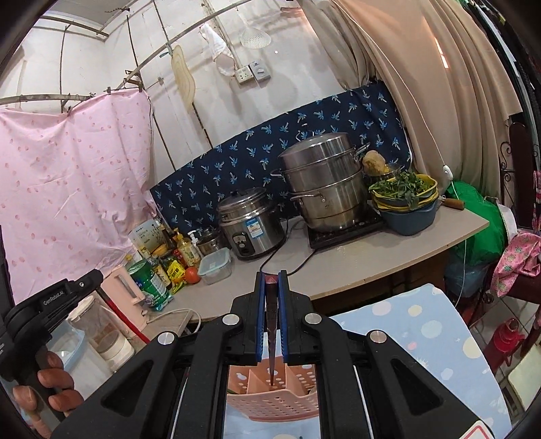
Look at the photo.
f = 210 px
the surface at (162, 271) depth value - 0.907m.
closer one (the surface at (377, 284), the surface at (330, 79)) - The surface at (377, 284).
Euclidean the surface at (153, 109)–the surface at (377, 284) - 1.507m.
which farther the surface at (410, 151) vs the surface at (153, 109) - The surface at (153, 109).
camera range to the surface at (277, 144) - 0.949m.
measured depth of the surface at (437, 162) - 0.710m.
